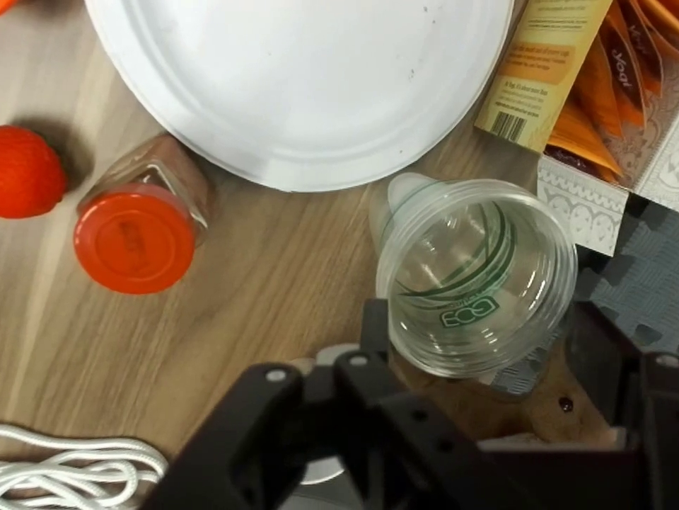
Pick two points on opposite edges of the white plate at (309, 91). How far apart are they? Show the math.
Physical size ≈ 18.7 cm
Edge pixels: (136, 95), (478, 95)
Size in pixels = 478 - 136 = 342 px
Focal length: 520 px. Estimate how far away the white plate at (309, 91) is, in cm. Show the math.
Depth = focal length · physical size / size in pixels = 520 · 18.7 / 342 = 28.4 cm
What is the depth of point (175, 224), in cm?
20.7
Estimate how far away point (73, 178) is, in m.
0.288
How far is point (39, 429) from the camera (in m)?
0.345
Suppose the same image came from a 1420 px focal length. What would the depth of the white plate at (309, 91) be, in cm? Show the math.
Depth = focal length · physical size / size in pixels = 1420 · 18.7 / 342 = 77.6 cm
